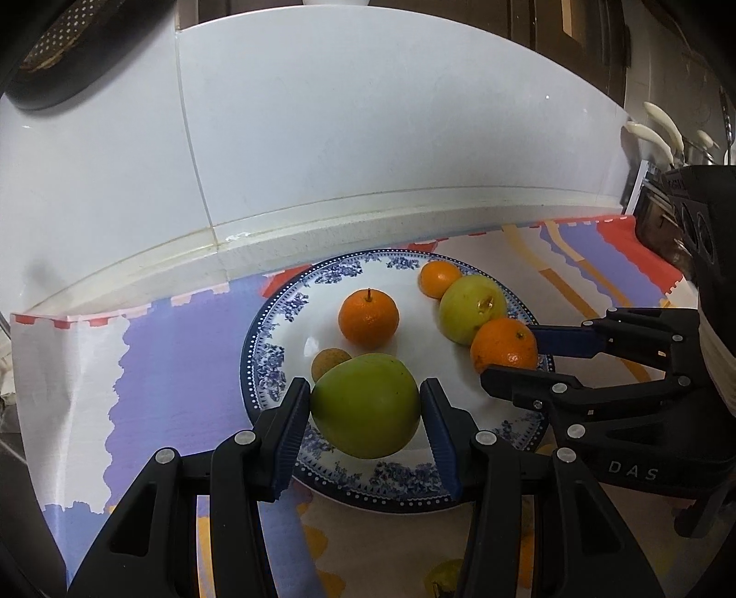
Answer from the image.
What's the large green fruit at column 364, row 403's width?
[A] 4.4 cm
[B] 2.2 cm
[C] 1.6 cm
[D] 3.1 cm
[A]

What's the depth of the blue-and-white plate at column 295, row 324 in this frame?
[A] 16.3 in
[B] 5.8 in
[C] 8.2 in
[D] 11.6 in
[C]

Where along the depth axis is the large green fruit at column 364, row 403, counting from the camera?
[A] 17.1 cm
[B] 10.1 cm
[B]

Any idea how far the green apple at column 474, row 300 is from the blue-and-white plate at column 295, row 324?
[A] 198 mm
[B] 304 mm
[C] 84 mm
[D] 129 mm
[D]

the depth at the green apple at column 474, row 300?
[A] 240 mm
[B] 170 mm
[B]

